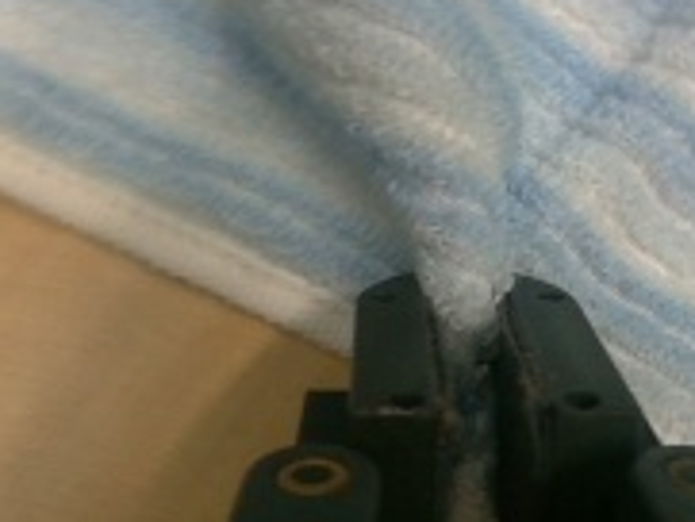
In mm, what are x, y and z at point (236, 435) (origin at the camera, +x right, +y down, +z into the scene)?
(-15, 24, 113)

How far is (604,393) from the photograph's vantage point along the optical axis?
7.8cm

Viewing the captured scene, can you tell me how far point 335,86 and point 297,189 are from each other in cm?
1.3

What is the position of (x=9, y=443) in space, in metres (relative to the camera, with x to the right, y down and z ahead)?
(-0.046, 0.025, 0.114)

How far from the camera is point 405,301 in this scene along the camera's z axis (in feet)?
0.311

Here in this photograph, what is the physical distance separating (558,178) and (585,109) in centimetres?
1.6

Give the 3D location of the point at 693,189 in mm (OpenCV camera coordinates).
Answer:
(50, -10, 120)

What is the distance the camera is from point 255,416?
4.46 inches

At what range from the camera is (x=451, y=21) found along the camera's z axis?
0.103 metres

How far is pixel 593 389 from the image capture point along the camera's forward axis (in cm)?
7.9

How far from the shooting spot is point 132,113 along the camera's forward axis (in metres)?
0.122

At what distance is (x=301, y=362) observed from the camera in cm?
11.4

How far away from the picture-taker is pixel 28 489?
0.113 m

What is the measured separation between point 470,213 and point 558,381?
0.026m

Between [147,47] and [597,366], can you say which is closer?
[597,366]

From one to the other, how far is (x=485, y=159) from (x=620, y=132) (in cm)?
3.4

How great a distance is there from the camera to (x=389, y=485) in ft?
0.252

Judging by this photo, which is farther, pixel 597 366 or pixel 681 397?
pixel 681 397
